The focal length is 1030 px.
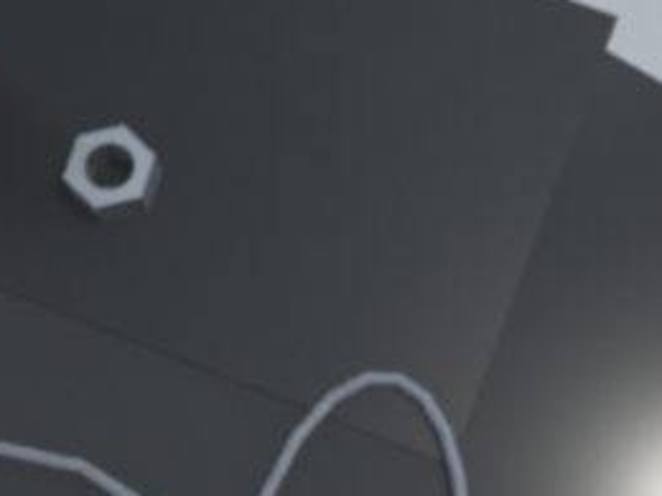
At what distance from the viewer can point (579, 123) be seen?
1.479 ft

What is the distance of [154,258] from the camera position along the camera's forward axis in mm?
429

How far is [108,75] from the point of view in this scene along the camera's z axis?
0.458 meters

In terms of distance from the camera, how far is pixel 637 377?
412 millimetres

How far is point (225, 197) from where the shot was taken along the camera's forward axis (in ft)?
1.437
